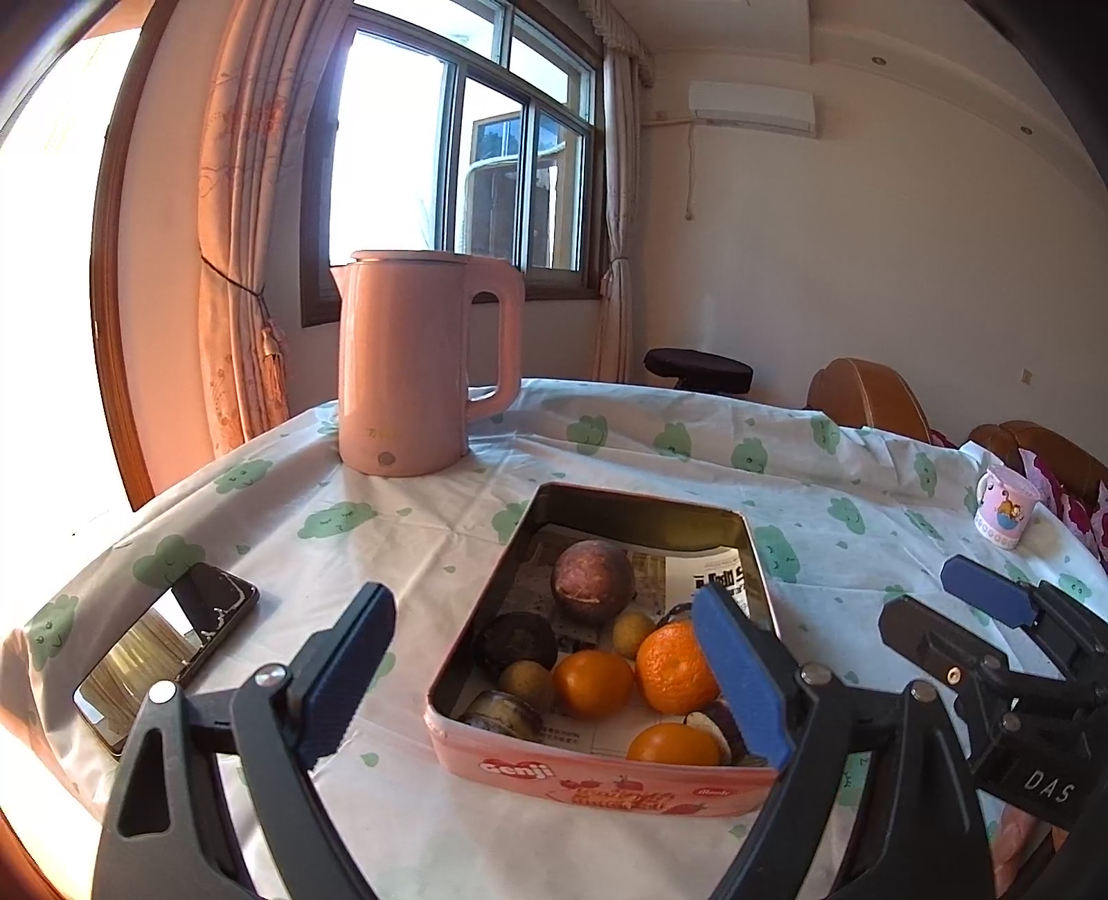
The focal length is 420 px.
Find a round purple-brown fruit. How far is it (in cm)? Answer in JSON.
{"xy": [593, 582], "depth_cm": 21.9}
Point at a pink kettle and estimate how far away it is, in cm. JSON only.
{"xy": [423, 361], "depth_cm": 36.9}
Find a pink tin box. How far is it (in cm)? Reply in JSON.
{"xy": [610, 779], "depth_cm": 12.2}
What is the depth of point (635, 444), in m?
0.452
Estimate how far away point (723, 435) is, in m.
0.453
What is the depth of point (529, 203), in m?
1.632
